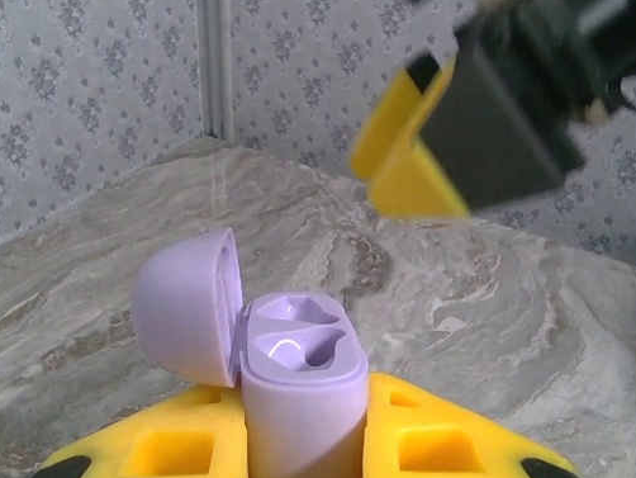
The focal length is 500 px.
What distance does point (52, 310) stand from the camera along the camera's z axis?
497mm

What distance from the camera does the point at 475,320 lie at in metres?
0.542

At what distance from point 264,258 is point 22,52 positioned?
14.64 inches

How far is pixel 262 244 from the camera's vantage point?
24.47 inches

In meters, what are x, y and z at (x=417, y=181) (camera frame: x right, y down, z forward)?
(0.034, -0.020, 0.174)

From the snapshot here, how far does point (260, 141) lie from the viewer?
0.921m

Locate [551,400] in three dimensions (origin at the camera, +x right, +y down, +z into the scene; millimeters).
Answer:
(210, 144, 464)

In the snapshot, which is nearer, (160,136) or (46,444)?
(46,444)

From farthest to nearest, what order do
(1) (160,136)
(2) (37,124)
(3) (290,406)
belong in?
1. (1) (160,136)
2. (2) (37,124)
3. (3) (290,406)

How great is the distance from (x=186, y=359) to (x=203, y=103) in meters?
0.878

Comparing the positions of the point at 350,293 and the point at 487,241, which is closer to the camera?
the point at 350,293

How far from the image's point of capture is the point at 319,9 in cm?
75.0

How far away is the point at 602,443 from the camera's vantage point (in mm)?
433

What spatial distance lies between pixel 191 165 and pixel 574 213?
57.2cm

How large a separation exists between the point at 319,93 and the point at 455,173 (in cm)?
68.3

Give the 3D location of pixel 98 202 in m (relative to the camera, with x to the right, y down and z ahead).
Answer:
(-0.305, -0.051, 0.668)

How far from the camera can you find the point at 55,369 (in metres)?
0.438

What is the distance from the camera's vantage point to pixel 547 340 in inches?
20.71

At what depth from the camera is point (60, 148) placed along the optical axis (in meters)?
0.639

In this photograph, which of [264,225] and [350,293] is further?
[264,225]

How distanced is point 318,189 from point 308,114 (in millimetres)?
175

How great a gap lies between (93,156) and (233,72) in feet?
0.999

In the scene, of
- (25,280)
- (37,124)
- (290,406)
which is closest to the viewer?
(290,406)
